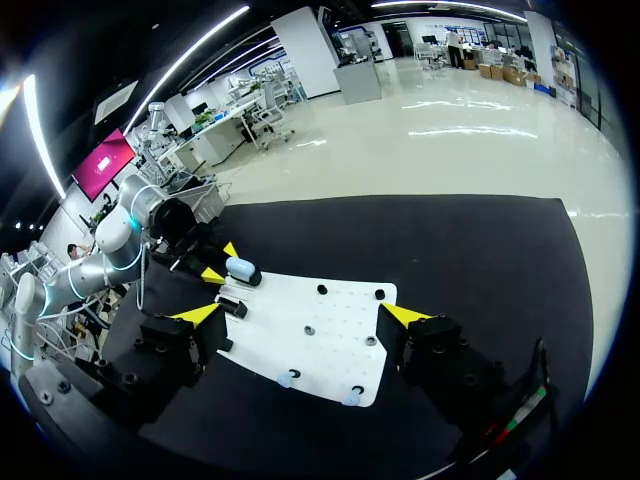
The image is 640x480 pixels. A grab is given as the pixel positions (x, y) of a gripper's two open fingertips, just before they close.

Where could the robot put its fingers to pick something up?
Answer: [[240, 285], [252, 261]]

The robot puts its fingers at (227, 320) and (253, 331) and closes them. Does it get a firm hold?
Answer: No

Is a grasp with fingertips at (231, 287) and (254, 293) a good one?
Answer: No

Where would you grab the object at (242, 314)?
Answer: [[233, 308], [259, 318]]

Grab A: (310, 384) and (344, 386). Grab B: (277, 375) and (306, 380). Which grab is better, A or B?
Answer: B

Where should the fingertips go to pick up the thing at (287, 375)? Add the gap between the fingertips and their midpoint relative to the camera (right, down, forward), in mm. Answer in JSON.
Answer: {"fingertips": [[281, 386], [303, 369]], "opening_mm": 38, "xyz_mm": [-19, 174, 211]}

